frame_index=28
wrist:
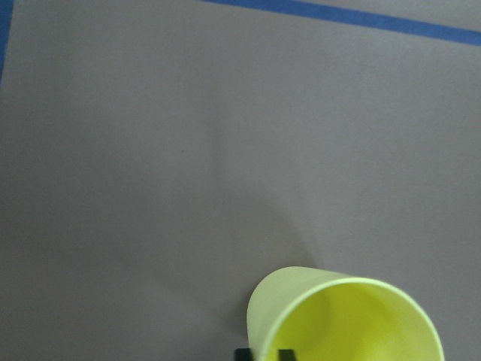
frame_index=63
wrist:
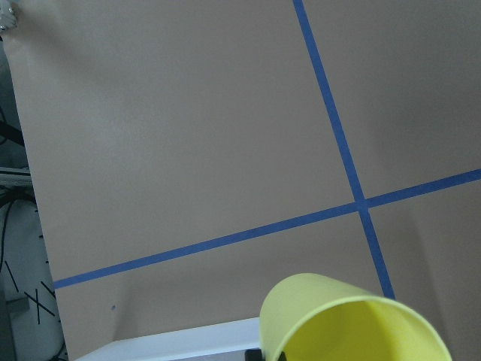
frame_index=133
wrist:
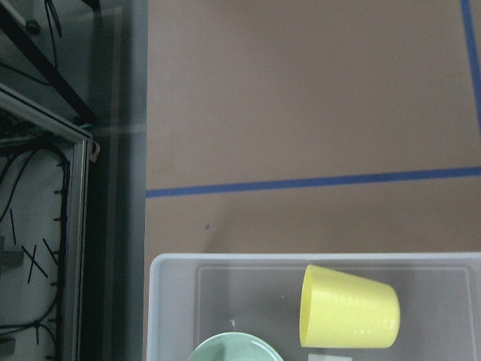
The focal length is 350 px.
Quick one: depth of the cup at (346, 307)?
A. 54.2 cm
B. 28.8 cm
B
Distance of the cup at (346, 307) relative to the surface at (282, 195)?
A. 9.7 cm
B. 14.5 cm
B
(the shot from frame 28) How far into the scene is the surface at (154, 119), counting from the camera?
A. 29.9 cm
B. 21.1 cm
B
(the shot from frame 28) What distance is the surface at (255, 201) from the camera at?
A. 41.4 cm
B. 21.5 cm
B
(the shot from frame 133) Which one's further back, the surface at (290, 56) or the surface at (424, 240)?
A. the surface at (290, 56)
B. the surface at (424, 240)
A
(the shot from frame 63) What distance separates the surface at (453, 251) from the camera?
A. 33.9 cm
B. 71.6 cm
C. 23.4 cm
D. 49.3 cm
A
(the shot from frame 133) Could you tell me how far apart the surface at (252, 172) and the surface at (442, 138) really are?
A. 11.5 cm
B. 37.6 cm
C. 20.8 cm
C
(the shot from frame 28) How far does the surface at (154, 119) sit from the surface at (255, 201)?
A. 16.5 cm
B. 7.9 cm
B
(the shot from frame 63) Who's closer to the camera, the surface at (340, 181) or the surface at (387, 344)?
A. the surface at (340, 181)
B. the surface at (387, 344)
B
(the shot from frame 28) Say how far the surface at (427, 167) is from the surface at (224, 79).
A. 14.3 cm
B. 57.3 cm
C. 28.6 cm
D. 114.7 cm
A
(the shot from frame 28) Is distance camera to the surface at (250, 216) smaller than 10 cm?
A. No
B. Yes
A
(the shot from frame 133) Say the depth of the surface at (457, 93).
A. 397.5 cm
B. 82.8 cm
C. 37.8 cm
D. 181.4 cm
C
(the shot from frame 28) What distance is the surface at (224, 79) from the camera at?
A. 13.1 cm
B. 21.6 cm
B
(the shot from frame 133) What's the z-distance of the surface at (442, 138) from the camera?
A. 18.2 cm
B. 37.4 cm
B
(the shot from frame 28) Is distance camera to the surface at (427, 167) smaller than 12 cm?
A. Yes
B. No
B
